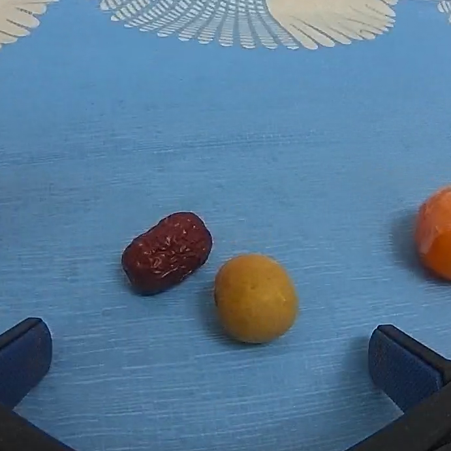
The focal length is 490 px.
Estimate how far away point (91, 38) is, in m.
0.329
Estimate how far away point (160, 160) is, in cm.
22.4
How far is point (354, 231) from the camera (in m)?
0.191
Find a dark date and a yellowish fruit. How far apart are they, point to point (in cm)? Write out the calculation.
Dark date: at (173, 249), depth ≈ 16.3 cm
Yellowish fruit: at (256, 303), depth ≈ 14.3 cm
Difference across the image ≈ 3.0 cm
Depth difference = 16.3 − 14.3 = 2.0 cm
Distance = √(difference across the image² + depth difference²) = √(3.0² + 2.0²) = 3.6 cm
